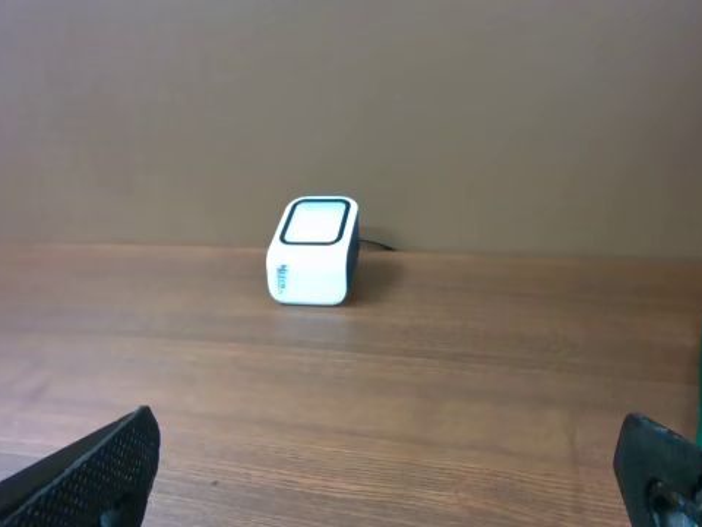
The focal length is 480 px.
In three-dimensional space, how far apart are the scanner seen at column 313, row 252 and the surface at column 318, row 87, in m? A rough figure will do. 0.21 m
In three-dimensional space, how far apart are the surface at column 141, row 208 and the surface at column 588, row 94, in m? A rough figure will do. 0.62 m
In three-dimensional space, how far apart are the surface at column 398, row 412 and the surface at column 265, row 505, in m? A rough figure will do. 0.12 m
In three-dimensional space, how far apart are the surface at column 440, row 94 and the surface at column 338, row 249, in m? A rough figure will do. 0.22 m
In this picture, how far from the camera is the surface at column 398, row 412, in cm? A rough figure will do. 37 cm
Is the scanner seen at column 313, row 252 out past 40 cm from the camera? Yes
